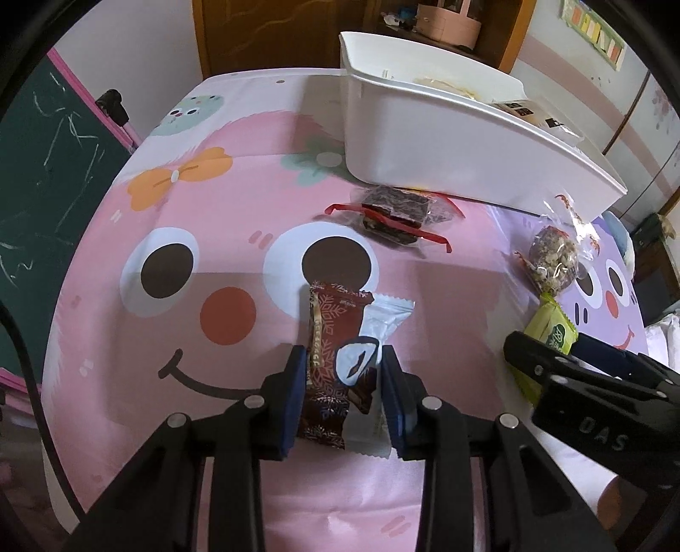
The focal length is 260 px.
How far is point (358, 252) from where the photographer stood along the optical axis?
0.526ft

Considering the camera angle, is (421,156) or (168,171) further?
(168,171)

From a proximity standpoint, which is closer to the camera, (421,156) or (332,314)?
(332,314)

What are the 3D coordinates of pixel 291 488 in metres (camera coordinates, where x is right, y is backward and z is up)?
(-0.023, -0.099, -0.098)

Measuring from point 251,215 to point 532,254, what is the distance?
0.206 metres

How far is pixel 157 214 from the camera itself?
0.165 meters

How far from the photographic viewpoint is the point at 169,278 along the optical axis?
0.142 metres

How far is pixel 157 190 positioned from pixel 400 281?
0.213 meters

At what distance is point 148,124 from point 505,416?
3.992 feet

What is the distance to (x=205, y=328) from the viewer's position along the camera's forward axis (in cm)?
13.1

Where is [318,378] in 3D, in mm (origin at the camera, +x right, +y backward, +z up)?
(-9, -107, -39)

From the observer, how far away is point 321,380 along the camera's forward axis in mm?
107

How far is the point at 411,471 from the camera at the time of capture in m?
0.106

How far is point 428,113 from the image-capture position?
0.390ft

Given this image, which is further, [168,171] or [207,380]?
[168,171]

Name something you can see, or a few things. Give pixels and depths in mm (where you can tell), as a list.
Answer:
- pink cartoon tablecloth (204, 237): 157 mm
- brown-and-white snack packet (335, 339): 113 mm
- wooden door (272, 30)
- white bin (446, 140): 137 mm

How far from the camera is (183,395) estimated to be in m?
0.114

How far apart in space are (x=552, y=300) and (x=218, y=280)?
0.226 m
